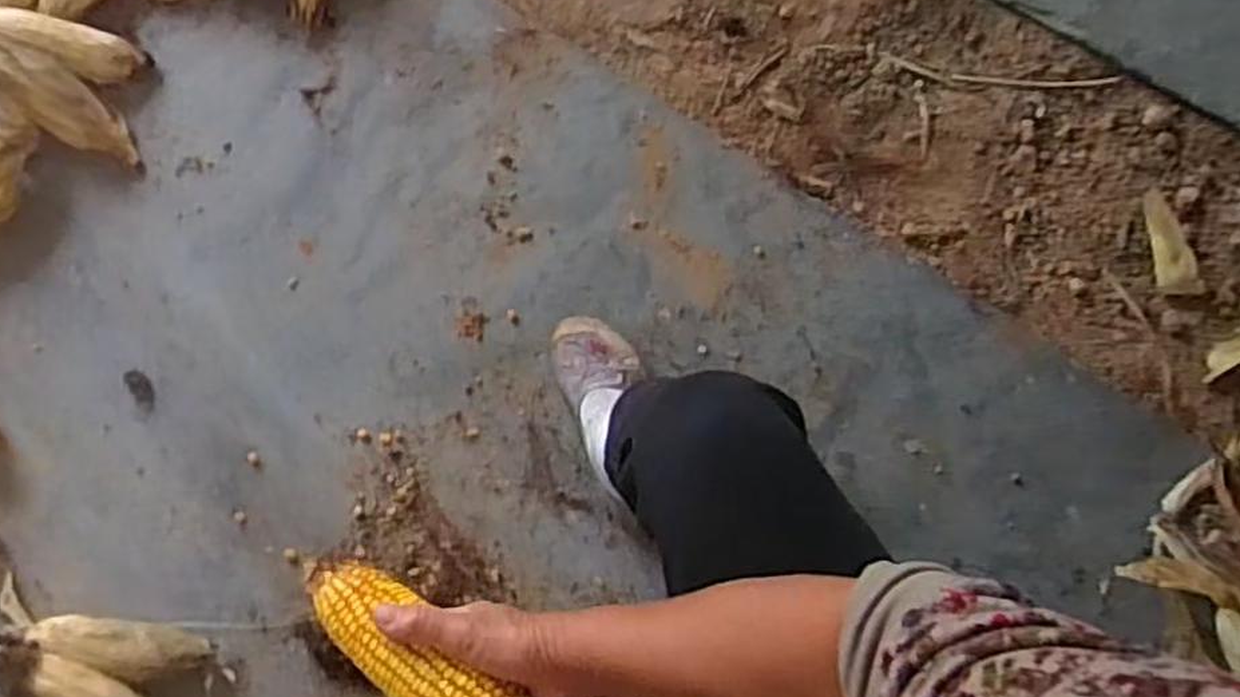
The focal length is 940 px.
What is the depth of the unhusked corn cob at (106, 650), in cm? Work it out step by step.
Opposite edges: (23, 636), (212, 656)
Actual span ≈ 19.0 cm
Span in the image = √((212 − 23)² + (656 − 636)²) = 190 px
Distance from the camera = focal length × actual span ÷ span in the image = 940 × 19.0 ÷ 190 = 94.0 cm
